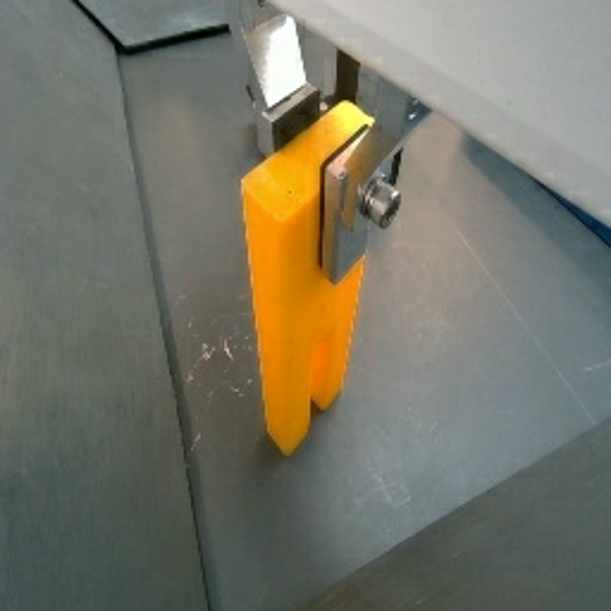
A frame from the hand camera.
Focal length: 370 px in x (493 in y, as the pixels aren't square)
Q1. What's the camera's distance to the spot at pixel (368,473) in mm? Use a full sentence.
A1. The distance between the lens and the spot at pixel (368,473) is 225 mm.

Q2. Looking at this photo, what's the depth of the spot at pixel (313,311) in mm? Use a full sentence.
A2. The picture puts the spot at pixel (313,311) at a depth of 170 mm.

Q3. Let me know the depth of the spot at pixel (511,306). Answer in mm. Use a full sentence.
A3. The camera's distance to the spot at pixel (511,306) comes out to 282 mm.

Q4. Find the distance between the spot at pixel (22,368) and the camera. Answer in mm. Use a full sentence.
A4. The spot at pixel (22,368) sits 181 mm from the camera.

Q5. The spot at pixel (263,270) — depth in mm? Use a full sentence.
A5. Relative to the camera, the spot at pixel (263,270) sits at a depth of 144 mm.

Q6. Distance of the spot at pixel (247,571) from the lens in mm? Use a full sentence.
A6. The z-distance from the camera to the spot at pixel (247,571) is 201 mm.

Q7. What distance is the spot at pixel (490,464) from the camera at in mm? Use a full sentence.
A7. From the lens, the spot at pixel (490,464) is about 227 mm away.

